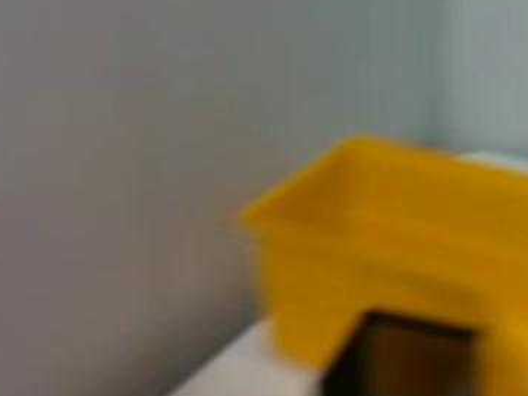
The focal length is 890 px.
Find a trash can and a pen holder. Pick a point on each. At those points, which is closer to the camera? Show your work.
Trash can: pixel (433, 241), depth ~ 67.4 cm
Pen holder: pixel (398, 389), depth ~ 51.9 cm
Depths: 51.9 < 67.4
Closer to the camera: pen holder
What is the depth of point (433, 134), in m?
0.963
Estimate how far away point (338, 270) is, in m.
0.562
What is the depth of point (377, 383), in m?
0.524
